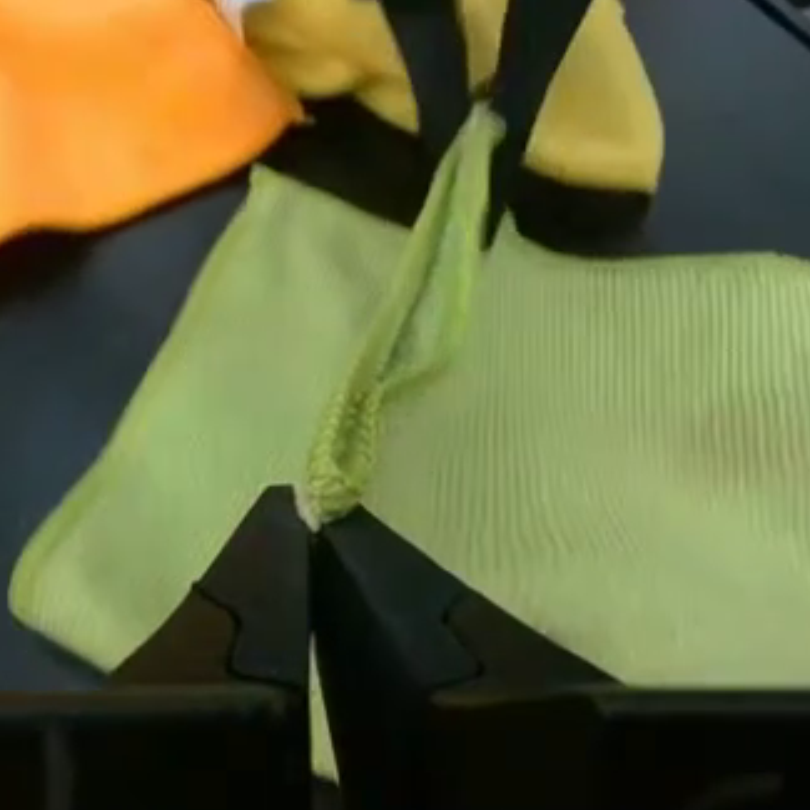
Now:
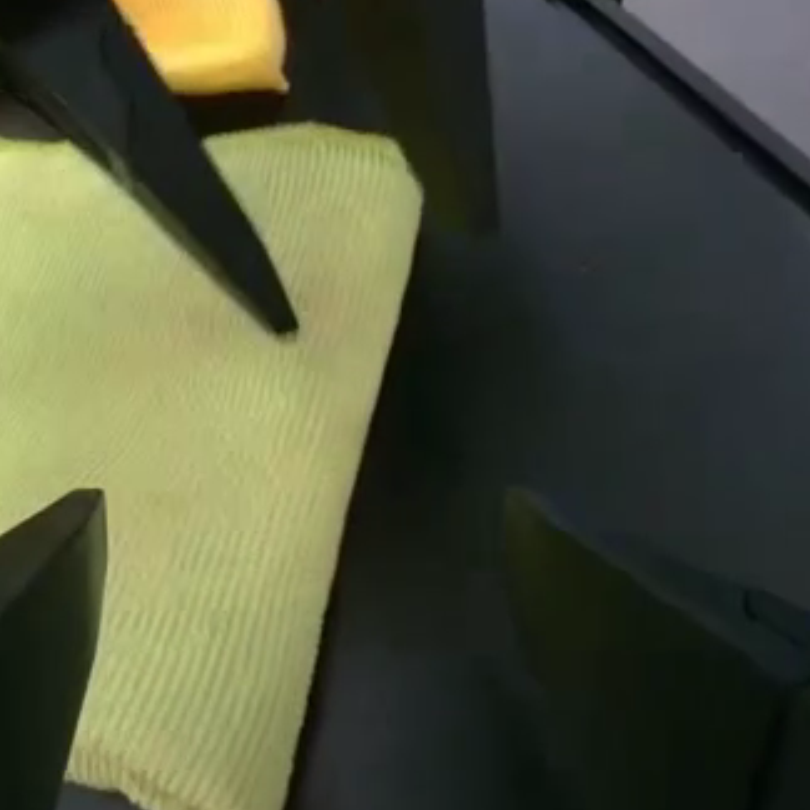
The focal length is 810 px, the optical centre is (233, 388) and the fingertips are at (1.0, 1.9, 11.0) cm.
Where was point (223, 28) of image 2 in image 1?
[624, 129]
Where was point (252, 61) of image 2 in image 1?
[645, 164]
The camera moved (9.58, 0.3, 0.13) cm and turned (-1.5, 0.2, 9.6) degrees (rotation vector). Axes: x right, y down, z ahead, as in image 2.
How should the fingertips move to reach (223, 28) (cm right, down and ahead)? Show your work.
Match in image 1: (624, 129)
Lens distortion: small
Without the rotation = (624, 129) rotated by (1.5, -0.2, -9.6) degrees = (574, 44)
Shift in x = 574 - 223 = 351 px
Pixels from centre = 574 - 233 = 341 px
Depth = (focal length * move right - pixels from centre * move ahead) / shift = (810 * 9.58 - 341 * 0.13) / 351 = (7759.8 - 44.33) / 351 = 7715.47 / 351 = 22.0 cm
Right of the camera = (x - centre x) * depth / focal length = (223 - 233) * 22.0 / 810 = -0.3 cm
Down from the camera = (y - centre y) * depth / focal length = (28 - 388) * 22.0 / 810 = -9.8 cm
Offset = (right, down, depth) - fingertips = (-0.3, -9.8, 22.0) - (1.0, 1.9, 11.0) = (-1.3, -11.7, 11.0) cm
Would closing now pinch that exact spot? no
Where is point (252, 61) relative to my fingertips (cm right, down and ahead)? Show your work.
Match in image 1: (645, 164)
Lens distortion: small
Without the rotation = (645, 164) rotated by (1.5, -0.2, -9.6) degrees = (600, 75)
Shift in x = 600 - 252 = 348 px
Pixels from centre = 600 - 233 = 367 px
Depth = (focal length * move right - pixels from centre * move ahead) / shift = (810 * 9.58 - 367 * 0.13) / 348 = (7759.8 - 47.71) / 348 = 7712.09 / 348 = 22.2 cm
Right of the camera = (x - centre x) * depth / focal length = (252 - 233) * 22.2 / 810 = 0.5 cm
Down from the camera = (y - centre y) * depth / focal length = (61 - 388) * 22.2 / 810 = -9.0 cm
Offset = (right, down, depth) - fingertips = (0.5, -9.0, 22.2) - (1.0, 1.9, 11.0) = (-0.5, -10.9, 11.2) cm
Would closing now pinch that exact spot? no
